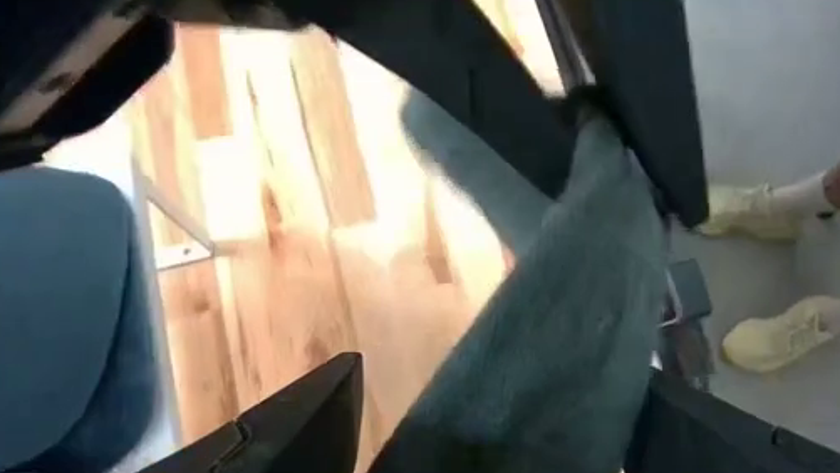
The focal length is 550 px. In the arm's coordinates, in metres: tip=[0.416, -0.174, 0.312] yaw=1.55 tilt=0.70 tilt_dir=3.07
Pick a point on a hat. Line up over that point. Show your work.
Hat: at (550, 358)
Spot straight below the gripper: (488, 389)
Error right in the picture ≈ 0.005 m
Error up in the picture ≈ -0.001 m
Picture right, in the arm's axes = (cos(yaw), sin(yaw)) = (cos(1.55), sin(1.55)) = (0.021, 1.000)
Picture up, in the arm's axes = (-sin(yaw), cos(yaw)) = (-1.000, 0.021)
Move = error right · picture right + error up · picture up = 0.005 · (0.021, 1.000) + (-0.001) · (-1.000, 0.021) = (0.001, 0.005) m
New position = tip + move = (0.416, -0.174) + (0.001, 0.005) = (0.417, -0.169) m
Distance to move = √(0.001² + 0.005²) = 0.005 m
Lined up to begin with (within 0.02 m)? 0.005 < 0.02, so yes
